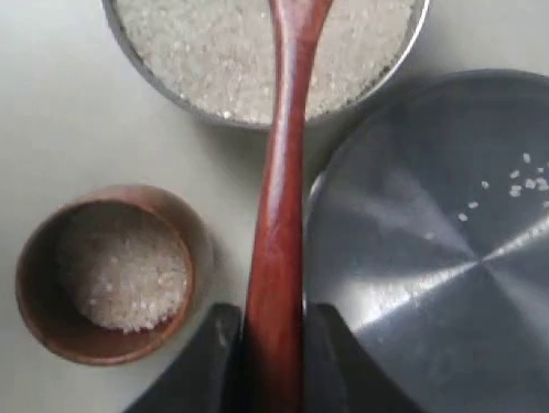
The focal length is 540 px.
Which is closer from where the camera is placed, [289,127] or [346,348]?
[346,348]

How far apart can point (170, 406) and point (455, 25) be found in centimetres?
27.1

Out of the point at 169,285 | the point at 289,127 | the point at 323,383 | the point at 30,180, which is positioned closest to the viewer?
the point at 323,383

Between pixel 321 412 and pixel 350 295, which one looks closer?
pixel 321 412

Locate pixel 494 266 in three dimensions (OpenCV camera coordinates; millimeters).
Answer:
(117, 32, 291)

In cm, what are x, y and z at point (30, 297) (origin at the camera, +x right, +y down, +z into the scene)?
(-9.3, 3.5, 21.1)

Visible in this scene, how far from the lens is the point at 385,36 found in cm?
23.1

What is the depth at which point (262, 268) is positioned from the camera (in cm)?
11.1

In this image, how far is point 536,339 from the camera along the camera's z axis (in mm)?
292

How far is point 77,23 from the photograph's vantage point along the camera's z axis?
27.8 centimetres

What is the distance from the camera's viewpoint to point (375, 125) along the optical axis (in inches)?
10.80

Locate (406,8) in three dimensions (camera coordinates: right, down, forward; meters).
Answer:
(0.056, -0.085, 0.232)

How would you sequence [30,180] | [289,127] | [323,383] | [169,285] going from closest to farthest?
[323,383]
[289,127]
[169,285]
[30,180]

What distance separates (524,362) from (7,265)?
0.896 ft

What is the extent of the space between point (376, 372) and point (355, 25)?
17.7 centimetres

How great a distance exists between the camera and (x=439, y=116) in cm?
28.1

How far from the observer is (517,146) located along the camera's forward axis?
0.29m

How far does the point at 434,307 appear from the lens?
29.0cm

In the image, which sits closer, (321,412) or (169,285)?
(321,412)

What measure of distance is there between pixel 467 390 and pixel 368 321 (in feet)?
0.21

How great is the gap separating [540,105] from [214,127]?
0.17 metres

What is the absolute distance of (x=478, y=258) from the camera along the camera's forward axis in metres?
0.29

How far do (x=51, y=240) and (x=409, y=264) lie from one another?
176mm
